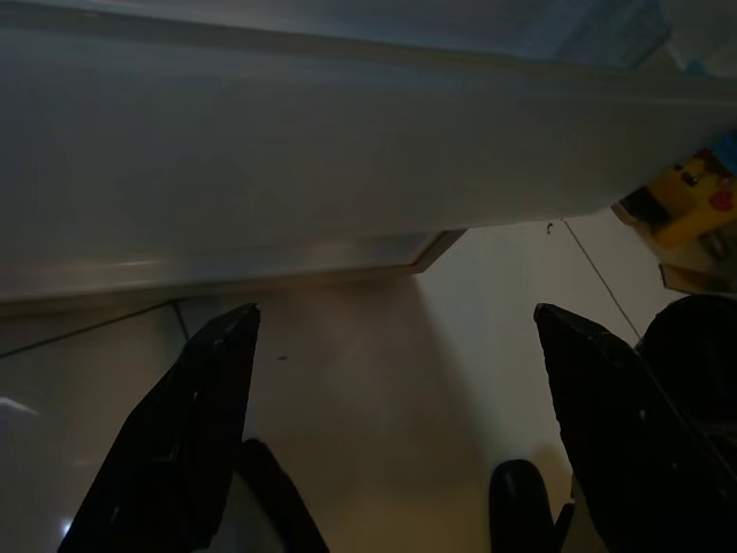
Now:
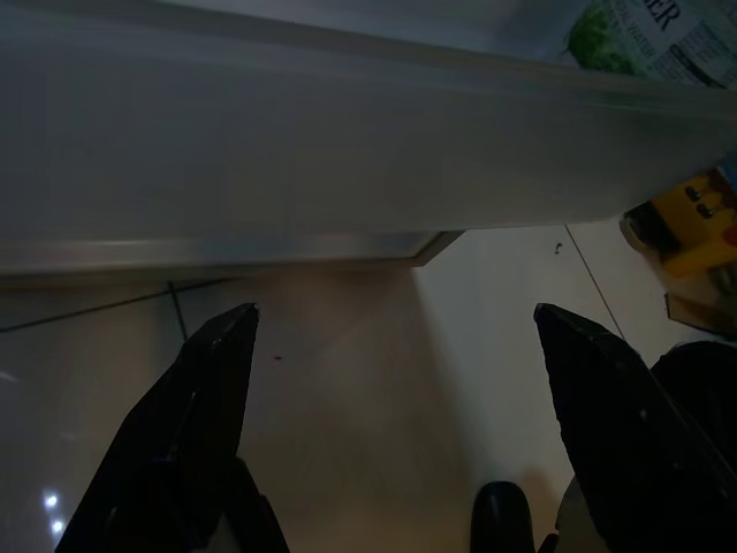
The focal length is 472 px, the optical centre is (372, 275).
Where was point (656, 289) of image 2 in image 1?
[651, 261]
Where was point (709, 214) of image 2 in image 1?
[694, 182]
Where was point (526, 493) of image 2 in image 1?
[540, 468]
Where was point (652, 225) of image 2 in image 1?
[639, 198]
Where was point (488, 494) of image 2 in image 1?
[503, 473]
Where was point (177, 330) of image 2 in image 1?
[182, 341]
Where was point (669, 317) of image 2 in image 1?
[665, 286]
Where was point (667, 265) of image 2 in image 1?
[658, 236]
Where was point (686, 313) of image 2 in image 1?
[682, 281]
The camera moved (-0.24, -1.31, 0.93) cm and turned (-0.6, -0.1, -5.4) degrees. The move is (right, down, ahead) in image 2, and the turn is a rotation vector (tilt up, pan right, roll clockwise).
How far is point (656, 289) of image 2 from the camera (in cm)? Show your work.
Same point in image 1: (651, 261)
Lens distortion: small
Without the rotation = (651, 261) rotated by (0.6, 0.1, 5.4) degrees = (652, 282)
Shift in y = 282 - 289 = -7 px, too small to triangulate
Depth ≈ 84.5 cm
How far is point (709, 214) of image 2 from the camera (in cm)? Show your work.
Same point in image 1: (694, 182)
Lens distortion: small
Without the rotation = (694, 182) rotated by (0.6, 0.1, 5.4) degrees = (703, 208)
Shift in x = 703 - 709 = -6 px, too small to triangulate
Depth ≈ 78.7 cm
